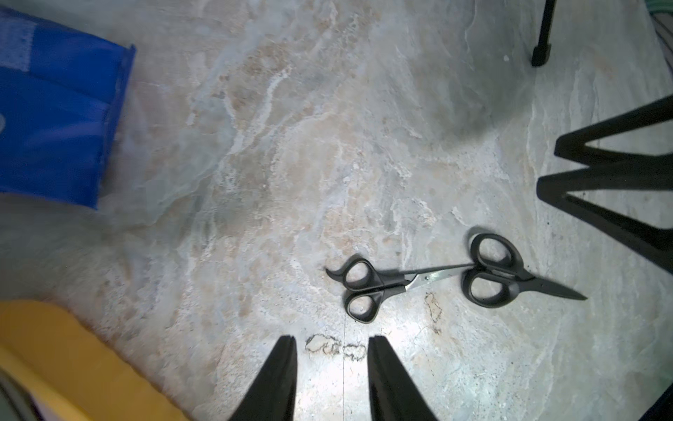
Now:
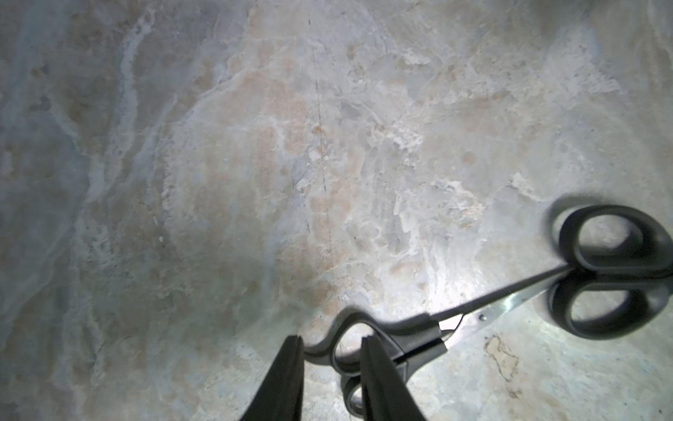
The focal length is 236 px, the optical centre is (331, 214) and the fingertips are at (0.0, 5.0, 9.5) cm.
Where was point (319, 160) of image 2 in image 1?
[357, 169]
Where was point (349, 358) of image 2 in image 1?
[352, 283]
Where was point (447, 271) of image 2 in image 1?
[412, 248]
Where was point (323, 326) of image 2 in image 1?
[341, 261]
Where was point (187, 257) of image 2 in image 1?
[276, 200]
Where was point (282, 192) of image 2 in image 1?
[335, 180]
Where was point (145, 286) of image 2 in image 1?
[249, 209]
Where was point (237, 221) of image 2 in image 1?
[308, 189]
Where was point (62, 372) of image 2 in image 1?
[186, 247]
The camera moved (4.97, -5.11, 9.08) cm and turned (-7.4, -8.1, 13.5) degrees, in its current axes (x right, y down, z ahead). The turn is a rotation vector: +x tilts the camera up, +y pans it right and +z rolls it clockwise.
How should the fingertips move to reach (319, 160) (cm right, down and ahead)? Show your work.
Match in image 1: (357, 169)
Lens distortion: small
Corrected for the turn = (357, 169) rotated by (7.4, 8.1, -13.5) degrees = (377, 126)
Shift in x = 377 − 319 = 58 px
Pixels from centre = 377 − 331 = 46 px
Depth = (focal length × move right − pixels from centre × move ahead) ÷ shift = (236 × 4.97 − 46 × 9.08) ÷ 58 = (1172.92 − 417.68) ÷ 58 = 755.24 ÷ 58 = 13.0 cm
Right of the camera ≈ -0.7 cm
Down from the camera ≈ -2.8 cm
From the fingertips = (right, down, depth) − fingertips = (-0.7, -2.8, 13.0) − (0.0, 5.0, 9.5) = (-0.7, -7.8, 3.5) cm
If I closed now, would that point be between the fingertips? no
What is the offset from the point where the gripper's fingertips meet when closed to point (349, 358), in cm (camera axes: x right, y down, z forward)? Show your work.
Match in image 1: (352, 283)
Lens distortion: small
Corrected for the turn = (352, 283) rotated by (7.4, 8.1, -13.5) degrees = (397, 242)
Shift in y = 242 − 358 = -116 px
Pixels from centre = 242 − 214 = 28 px
Depth = (focal length × move down − pixels from centre × move ahead) ÷ shift = (236 × (-5.11) − 28 × 9.08) ÷ (-116) = (-1205.96 − 254.24) ÷ (-116) = -1460.2 ÷ (-116) = 12.6 cm
Right of the camera ≈ 1.0 cm
Down from the camera ≈ 7.2 cm
From the fingertips = (right, down, depth) − fingertips = (1.0, 7.2, 12.6) − (0.0, 5.0, 9.5) = (1.0, 2.2, 3.1) cm
If I closed now, would that point be between the fingertips? no
